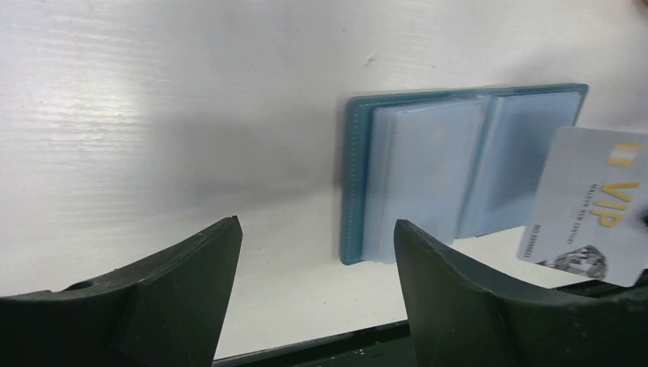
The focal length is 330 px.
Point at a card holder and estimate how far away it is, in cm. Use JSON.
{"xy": [448, 148], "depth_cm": 17.6}
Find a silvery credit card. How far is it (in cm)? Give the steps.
Location: (586, 233)
Edges: (578, 274), (615, 132)
Size in the image = sqrt((615 - 578)^2 + (274 - 132)^2) = 147 px
Real size ≈ 7.6 cm
Distance from the camera = focal length * real size / size in the image = 330 * 7.6 / 147 = 17.1 cm
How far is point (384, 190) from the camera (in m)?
0.181
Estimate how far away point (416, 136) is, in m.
0.163
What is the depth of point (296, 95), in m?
0.152
